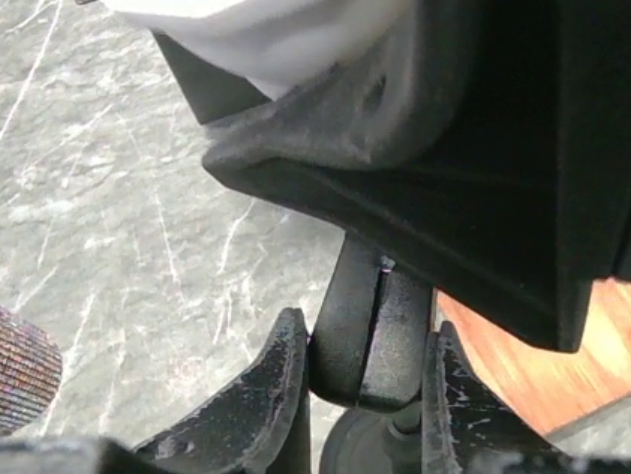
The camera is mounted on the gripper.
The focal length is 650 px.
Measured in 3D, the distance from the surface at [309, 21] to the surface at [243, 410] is 5.1 centimeters.
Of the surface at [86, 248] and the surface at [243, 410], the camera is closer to the surface at [243, 410].
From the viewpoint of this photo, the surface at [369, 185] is 10.2 centimeters away.
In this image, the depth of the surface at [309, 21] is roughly 7.7 centimeters.
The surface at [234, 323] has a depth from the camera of 47.9 centimeters.
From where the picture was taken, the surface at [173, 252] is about 51.4 centimeters away.
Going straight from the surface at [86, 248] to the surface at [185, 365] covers 13.0 centimeters.
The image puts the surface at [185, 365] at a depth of 46.8 centimeters.
